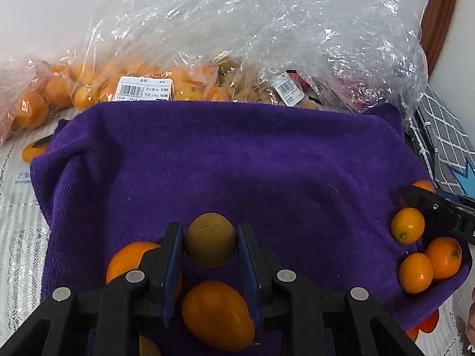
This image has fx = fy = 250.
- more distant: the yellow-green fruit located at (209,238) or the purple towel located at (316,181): The purple towel
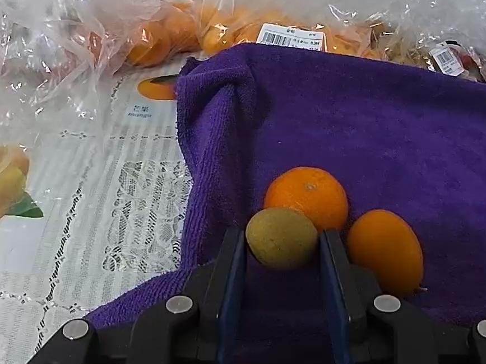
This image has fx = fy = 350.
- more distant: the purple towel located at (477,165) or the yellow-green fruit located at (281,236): The purple towel
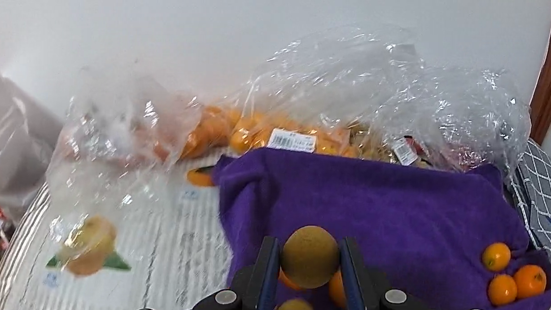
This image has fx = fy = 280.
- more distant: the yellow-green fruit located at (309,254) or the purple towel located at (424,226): The purple towel
